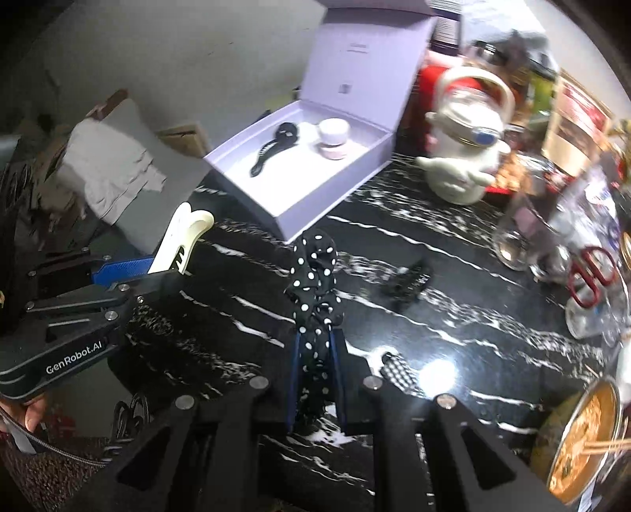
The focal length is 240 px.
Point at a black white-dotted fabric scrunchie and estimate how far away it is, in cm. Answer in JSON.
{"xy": [316, 313], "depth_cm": 11.6}
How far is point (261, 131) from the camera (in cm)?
40.2
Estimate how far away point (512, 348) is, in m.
0.212
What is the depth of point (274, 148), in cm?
39.5
